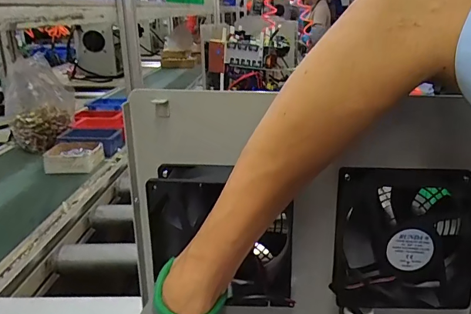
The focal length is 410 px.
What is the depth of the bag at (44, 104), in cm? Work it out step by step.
Edges: (40, 55), (40, 153)
Real size ≈ 27.0 cm
Apparent size = 153 − 55 = 98 px
Distance = focal length × real size ÷ apparent size = 410 × 27.0 ÷ 98 = 113.0 cm
